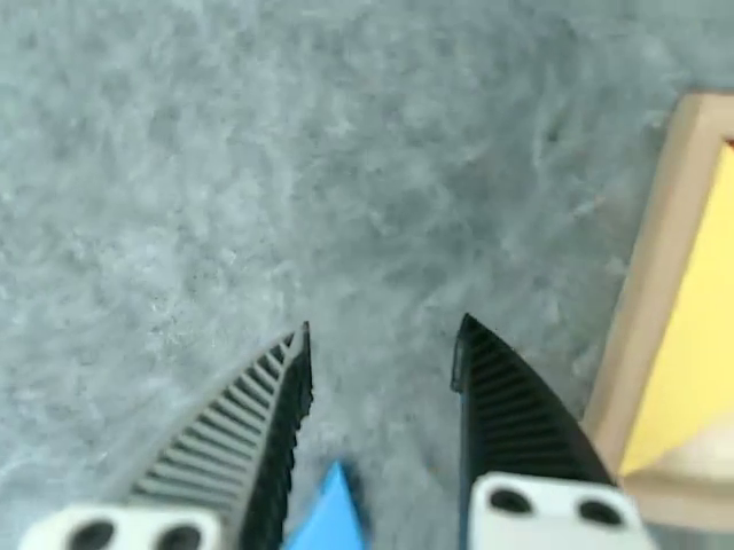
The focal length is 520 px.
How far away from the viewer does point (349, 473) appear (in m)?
0.148

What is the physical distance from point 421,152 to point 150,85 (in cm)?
6.4

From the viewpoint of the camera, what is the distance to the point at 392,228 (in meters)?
0.129

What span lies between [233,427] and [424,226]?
0.066 metres

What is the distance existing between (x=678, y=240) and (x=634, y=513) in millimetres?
77

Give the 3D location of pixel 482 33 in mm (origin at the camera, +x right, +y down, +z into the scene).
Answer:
(29, -53, 119)

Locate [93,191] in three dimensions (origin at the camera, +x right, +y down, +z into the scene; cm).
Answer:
(-6.2, -1.8, 12.5)

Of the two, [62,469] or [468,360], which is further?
[62,469]

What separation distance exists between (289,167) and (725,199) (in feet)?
0.338

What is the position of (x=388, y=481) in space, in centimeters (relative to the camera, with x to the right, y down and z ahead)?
(0.9, 6.1, 15.0)

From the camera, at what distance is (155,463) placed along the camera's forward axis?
0.272 feet

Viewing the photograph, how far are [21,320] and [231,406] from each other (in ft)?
0.245

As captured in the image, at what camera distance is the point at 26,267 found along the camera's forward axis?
0.130m

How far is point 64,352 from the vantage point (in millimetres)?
137

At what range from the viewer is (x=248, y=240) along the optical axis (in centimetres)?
12.9

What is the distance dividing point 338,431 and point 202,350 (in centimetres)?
4.3

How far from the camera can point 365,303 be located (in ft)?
0.442

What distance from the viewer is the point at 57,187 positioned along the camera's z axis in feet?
0.408

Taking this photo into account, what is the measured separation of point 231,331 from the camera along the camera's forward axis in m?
0.136

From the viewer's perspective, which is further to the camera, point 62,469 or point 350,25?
point 62,469

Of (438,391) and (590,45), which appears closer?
(590,45)
